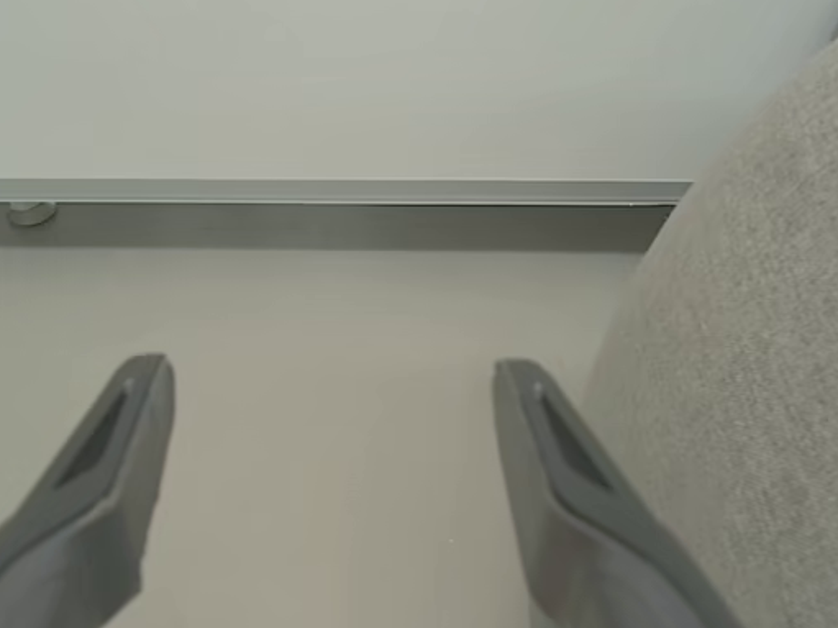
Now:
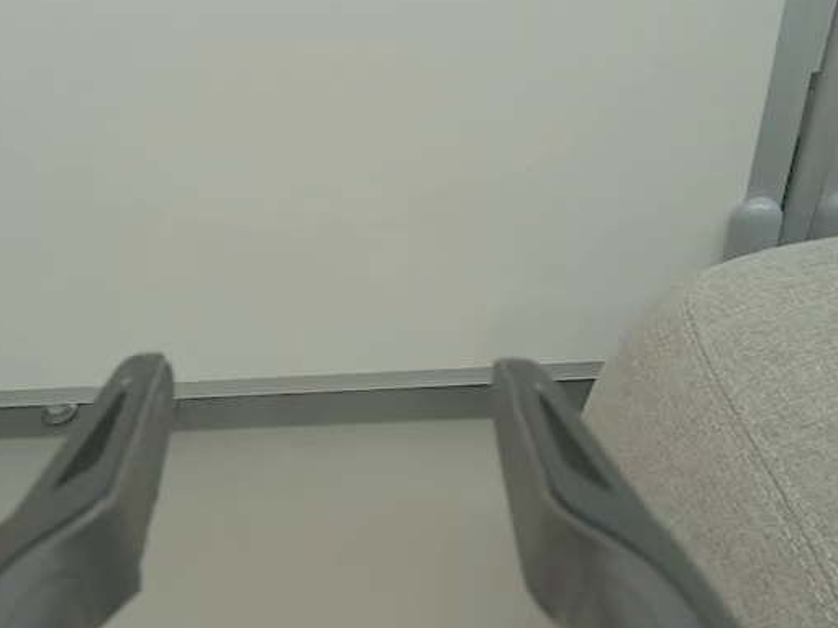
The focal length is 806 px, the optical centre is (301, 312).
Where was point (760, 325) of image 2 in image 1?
out of view
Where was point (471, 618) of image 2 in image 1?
[418, 524]
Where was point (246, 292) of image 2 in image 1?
[129, 48]
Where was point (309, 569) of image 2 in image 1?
[204, 444]
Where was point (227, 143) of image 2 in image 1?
out of view
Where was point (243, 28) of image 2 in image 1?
out of view
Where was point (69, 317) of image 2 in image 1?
out of view
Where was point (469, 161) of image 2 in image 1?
out of view
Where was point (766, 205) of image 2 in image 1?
out of view
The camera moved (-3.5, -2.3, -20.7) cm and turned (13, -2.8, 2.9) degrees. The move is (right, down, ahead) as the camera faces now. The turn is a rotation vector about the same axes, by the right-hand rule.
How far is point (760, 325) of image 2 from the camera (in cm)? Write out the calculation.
In image 1: out of view, so can't triangulate
Depth by eye ≈ 34.5 cm
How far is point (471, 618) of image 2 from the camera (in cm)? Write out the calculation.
In image 1: (418, 524)
Lens distortion: small
With the camera's turn undone = (418, 524) rotated by (-13, 2.8, -2.9) degrees = (488, 731)
Parallax in y = 731 - 618 = 113 px
Pixels from centre = 731 - 312 = 419 px
Depth = (focal length · move down - pixels from centre · move ahead) / parallax = (806 · (-2.3) - 419 · (-20.7)) / 113 = (-1853.8 - (-8673.3)) / 113 = 6819.5 / 113 = 60.3 cm
